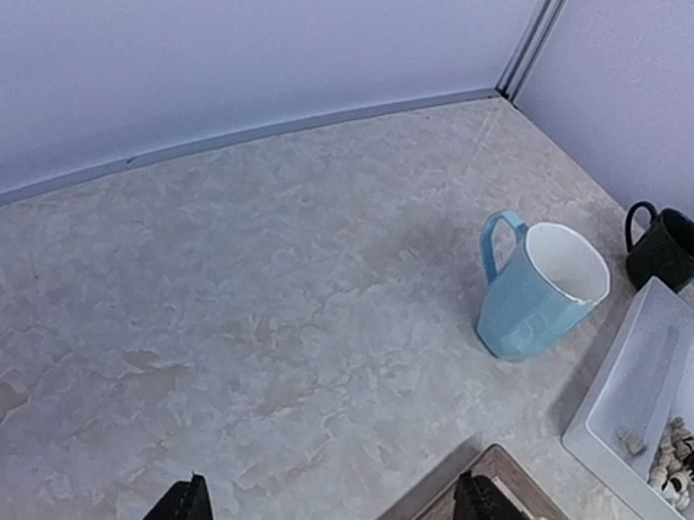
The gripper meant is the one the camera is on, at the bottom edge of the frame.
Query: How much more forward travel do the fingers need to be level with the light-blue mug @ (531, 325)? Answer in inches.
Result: 10.0 in
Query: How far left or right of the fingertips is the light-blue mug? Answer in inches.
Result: 6.5 in right
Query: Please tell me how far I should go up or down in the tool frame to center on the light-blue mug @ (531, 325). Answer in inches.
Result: 5.3 in down
